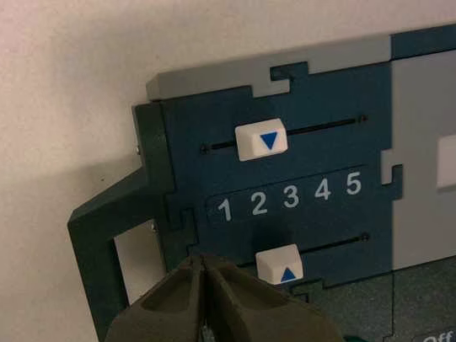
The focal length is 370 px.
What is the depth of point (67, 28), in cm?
21.0
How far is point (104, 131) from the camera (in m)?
0.228
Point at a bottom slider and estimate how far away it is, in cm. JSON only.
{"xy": [279, 264], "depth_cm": 15.6}
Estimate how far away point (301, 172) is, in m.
0.160
